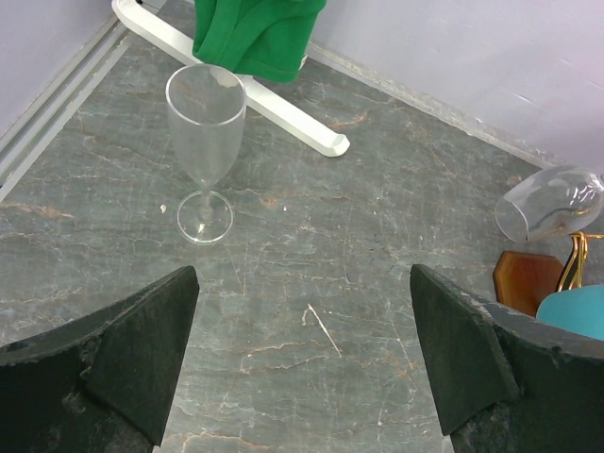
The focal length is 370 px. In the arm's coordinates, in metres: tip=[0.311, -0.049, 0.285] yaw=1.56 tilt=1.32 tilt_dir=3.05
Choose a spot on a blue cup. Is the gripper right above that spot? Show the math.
Blue cup: at (576, 310)
Spot straight below the gripper: (233, 349)
Offset right in the picture ≈ 0.272 m
Offset up in the picture ≈ 0.017 m
Picture right, in the arm's axes = (cos(yaw), sin(yaw)) = (cos(1.56), sin(1.56)) = (0.011, 1.000)
Picture up, in the arm's axes = (-sin(yaw), cos(yaw)) = (-1.000, 0.011)
Move = offset right × picture right + offset up × picture up = 0.272 × (0.011, 1.000) + 0.017 × (-1.000, 0.011) = (-0.014, 0.272) m
New position = tip + move = (0.311, -0.049) + (-0.014, 0.272) = (0.297, 0.223) m
Distance to move = √((-0.014)² + 0.272²) = 0.272 m
Lined up (within 0.02 m)? 0.272 ≥ 0.02, so no
